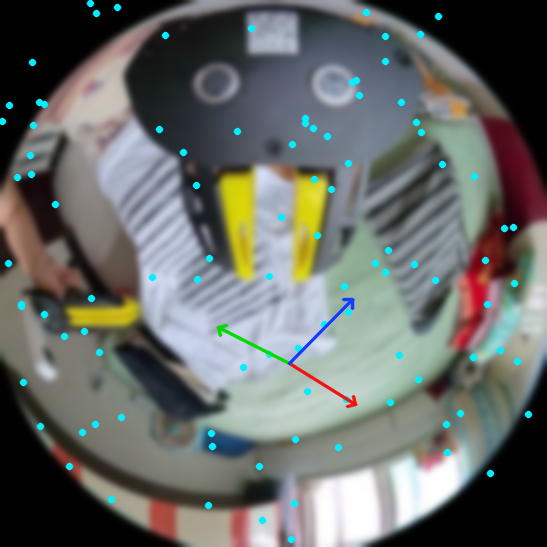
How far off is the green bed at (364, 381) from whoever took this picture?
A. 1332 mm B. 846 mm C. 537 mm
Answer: C.
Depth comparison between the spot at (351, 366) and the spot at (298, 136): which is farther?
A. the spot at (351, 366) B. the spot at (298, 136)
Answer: A.
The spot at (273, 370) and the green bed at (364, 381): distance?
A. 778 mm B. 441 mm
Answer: B.
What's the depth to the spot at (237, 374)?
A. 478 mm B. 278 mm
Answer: A.
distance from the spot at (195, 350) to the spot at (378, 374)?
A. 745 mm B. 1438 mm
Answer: A.
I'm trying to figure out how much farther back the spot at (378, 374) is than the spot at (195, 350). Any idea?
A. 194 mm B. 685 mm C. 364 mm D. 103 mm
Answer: D.
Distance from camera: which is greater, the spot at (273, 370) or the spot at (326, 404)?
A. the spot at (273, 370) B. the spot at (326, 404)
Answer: B.
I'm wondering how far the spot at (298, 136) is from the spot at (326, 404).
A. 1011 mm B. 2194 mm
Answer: A.
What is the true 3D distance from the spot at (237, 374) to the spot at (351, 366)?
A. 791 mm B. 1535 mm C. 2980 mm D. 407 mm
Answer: D.
